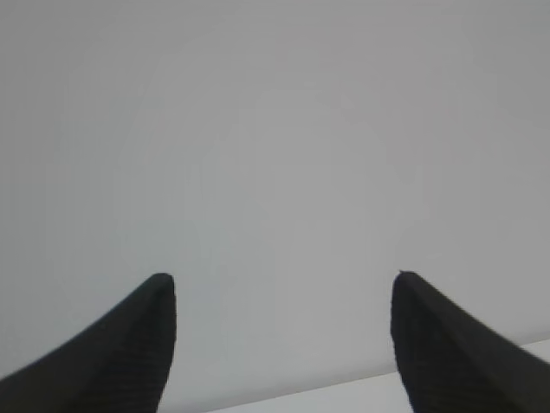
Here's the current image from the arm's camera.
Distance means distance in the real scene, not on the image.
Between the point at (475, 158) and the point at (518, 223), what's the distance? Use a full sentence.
The point at (475, 158) and the point at (518, 223) sit about 121 mm from each other.
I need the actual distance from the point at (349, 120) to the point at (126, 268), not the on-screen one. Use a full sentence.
The real-world distance between the point at (349, 120) and the point at (126, 268) is approximately 331 mm.
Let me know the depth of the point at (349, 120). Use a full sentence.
Along the camera's viewing axis, the point at (349, 120) is 521 mm out.
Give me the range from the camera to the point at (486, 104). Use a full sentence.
From the viewpoint of this photo, the point at (486, 104) is 536 mm away.
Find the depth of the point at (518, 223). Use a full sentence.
The scene depth at the point at (518, 223) is 592 mm.
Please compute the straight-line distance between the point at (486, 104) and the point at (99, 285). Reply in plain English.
Straight-line distance, the point at (486, 104) to the point at (99, 285): 534 mm.
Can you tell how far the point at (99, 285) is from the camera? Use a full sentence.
Seen from the camera, the point at (99, 285) lies at a depth of 535 mm.
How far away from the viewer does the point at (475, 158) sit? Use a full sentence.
Seen from the camera, the point at (475, 158) lies at a depth of 552 mm.
